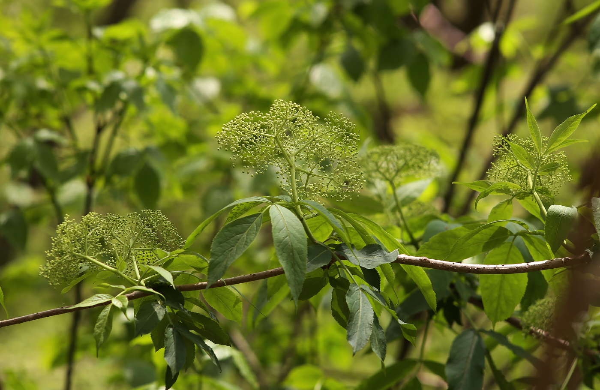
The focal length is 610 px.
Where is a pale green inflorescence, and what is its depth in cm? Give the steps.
Position in the image: (297, 149)
Endpoints: (225, 125), (361, 175)
Apparent size = √((361 − 225)² + (175 − 125)²) = 145 px
Real size ≈ 12.1 cm
Distance = focal length × real size ÷ apparent size = 610 × 12.1 ÷ 145 = 50.9 cm
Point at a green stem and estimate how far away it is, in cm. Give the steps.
Position in the image: (403, 217)
Endpoints: (389, 181), (417, 250)
Apparent size = √((417 − 389)² + (250 − 181)²) = 74 px
Real size ≈ 7.8 cm
Distance = focal length × real size ÷ apparent size = 610 × 7.8 ÷ 74 = 64.3 cm
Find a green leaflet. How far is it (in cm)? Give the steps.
Position in the image: (290, 247)
Endpoints: (280, 206), (296, 301)
Apparent size = √((296 − 280)² + (301 − 206)²) = 96 px
Real size ≈ 6.9 cm
Distance = focal length × real size ÷ apparent size = 610 × 6.9 ÷ 96 = 43.8 cm
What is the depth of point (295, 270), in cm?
43.5
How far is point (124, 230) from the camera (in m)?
0.499
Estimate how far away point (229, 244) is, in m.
0.445
